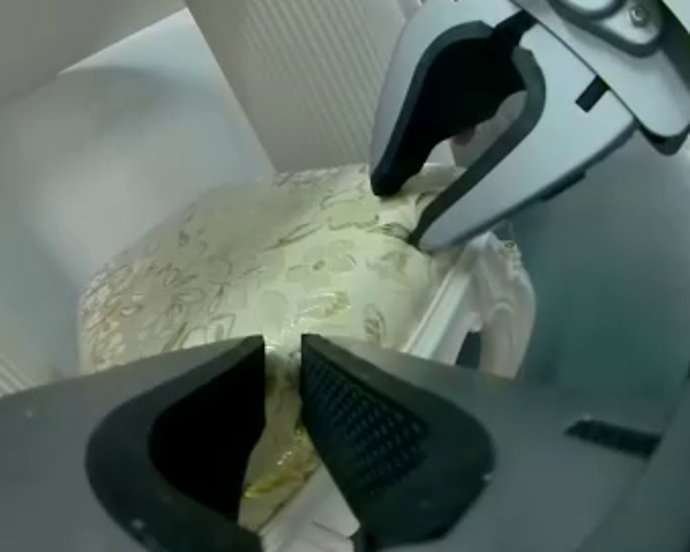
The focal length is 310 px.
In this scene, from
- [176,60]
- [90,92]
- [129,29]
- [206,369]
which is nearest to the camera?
[206,369]

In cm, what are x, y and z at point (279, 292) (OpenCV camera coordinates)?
(-3.0, 0.8, 14.3)

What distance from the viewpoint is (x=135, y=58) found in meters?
0.420

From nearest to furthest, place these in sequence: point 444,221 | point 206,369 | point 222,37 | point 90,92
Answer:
point 206,369
point 444,221
point 222,37
point 90,92

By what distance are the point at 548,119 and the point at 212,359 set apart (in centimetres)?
13.6

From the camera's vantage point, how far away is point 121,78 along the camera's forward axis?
16.41 inches

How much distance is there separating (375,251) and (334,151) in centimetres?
26.0

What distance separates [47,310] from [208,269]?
0.579 metres

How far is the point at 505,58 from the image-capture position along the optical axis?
11.2cm

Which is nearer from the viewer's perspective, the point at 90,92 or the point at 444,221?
the point at 444,221

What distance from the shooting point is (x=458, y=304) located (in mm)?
141

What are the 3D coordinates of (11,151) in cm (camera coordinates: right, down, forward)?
(-59.6, -18.2, 32.1)

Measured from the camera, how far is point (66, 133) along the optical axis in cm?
38.3

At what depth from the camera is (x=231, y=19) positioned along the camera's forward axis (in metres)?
0.256

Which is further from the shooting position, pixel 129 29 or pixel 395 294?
pixel 129 29

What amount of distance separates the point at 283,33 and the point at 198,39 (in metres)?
0.428

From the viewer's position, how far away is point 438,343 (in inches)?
5.43

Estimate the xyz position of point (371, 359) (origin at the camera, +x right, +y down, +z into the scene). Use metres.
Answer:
(0.008, 0.024, 0.093)

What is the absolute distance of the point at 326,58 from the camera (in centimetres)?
28.7

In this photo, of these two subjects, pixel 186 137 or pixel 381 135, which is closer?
pixel 381 135

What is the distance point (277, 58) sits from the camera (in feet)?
0.935

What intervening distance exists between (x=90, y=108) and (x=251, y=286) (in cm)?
58.8

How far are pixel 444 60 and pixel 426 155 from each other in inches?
2.11
